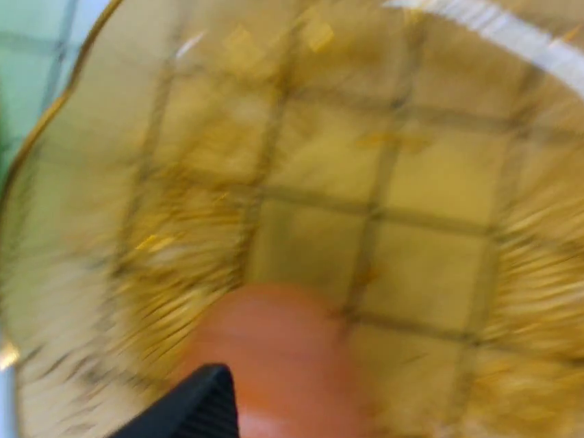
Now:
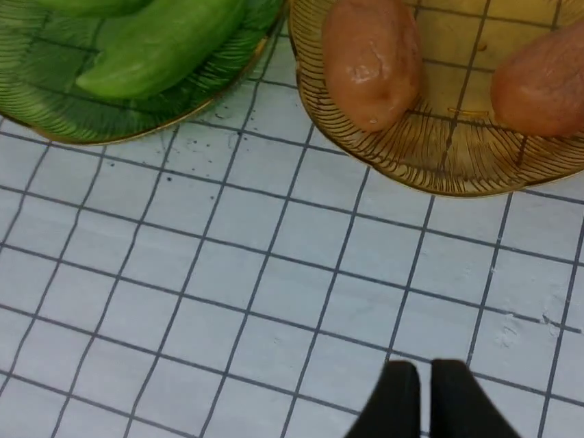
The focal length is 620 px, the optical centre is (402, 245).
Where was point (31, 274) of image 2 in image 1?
out of view
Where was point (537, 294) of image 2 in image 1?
out of view
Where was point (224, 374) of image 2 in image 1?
out of view
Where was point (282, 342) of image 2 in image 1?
out of view
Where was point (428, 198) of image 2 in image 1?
out of view
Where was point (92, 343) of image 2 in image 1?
out of view
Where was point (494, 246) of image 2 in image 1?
out of view
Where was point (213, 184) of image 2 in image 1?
out of view
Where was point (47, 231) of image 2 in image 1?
out of view
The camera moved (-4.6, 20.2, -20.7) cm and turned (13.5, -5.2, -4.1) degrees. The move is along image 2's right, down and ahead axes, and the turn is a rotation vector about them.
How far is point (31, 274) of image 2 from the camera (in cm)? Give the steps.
Match in image 1: out of view, so can't triangulate
Depth ≈ 43.8 cm
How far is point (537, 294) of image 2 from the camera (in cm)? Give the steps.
Match in image 1: out of view, so can't triangulate
Depth ≈ 38.2 cm
